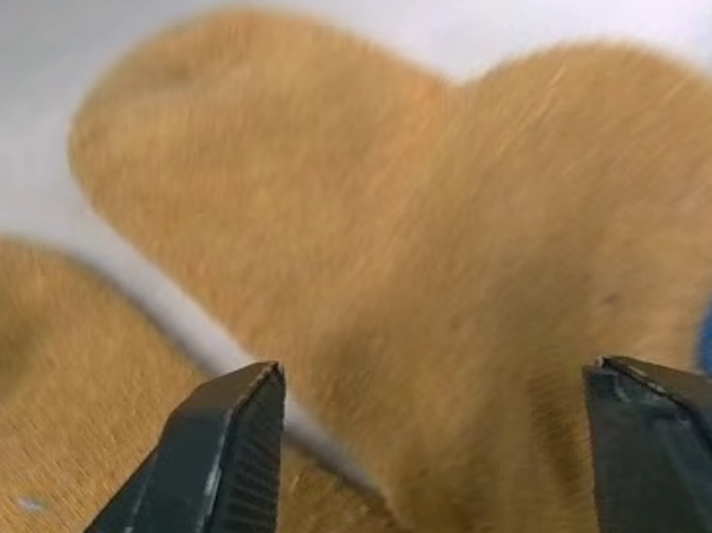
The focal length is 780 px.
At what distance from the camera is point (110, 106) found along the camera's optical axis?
0.167 meters

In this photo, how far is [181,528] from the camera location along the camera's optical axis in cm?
6.5

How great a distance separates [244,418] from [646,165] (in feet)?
0.255

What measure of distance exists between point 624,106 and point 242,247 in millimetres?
71

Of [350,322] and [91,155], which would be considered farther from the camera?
[91,155]

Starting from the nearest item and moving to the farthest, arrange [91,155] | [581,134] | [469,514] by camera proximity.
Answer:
[469,514]
[581,134]
[91,155]

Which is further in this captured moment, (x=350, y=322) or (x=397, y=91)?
(x=397, y=91)

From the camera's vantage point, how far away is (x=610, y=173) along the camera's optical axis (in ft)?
0.400

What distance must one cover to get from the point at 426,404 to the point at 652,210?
4.5 cm

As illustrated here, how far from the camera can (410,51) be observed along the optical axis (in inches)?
7.29

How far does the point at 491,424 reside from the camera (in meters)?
0.110

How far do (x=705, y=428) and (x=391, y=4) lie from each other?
150 millimetres

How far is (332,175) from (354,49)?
1.42 inches

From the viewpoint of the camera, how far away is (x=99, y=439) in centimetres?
12.5

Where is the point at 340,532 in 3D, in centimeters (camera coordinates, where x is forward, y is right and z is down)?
(11.1, -0.2, 3.9)

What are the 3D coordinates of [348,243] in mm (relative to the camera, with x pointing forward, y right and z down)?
(141, -1, -4)

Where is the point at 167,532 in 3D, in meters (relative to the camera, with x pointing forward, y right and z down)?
(0.065, -0.016, 0.023)

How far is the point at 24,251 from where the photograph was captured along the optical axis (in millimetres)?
145

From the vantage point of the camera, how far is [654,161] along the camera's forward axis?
4.78 inches

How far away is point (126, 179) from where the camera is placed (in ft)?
0.509

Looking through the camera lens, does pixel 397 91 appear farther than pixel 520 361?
Yes

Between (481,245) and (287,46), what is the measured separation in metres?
0.072

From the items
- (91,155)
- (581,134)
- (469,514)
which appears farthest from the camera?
(91,155)
